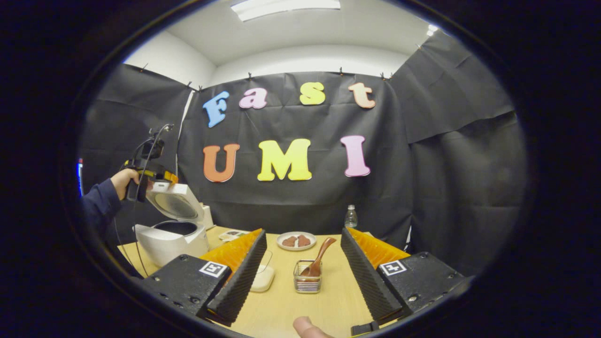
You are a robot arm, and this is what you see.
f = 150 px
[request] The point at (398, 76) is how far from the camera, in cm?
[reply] 86 centimeters
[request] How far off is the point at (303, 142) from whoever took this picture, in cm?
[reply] 101 centimeters
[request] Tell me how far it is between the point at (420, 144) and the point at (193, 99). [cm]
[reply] 181 centimeters
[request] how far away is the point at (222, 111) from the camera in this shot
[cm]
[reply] 97 centimeters
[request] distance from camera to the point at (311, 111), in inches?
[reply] 41 inches
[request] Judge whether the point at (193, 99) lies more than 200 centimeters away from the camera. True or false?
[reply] false
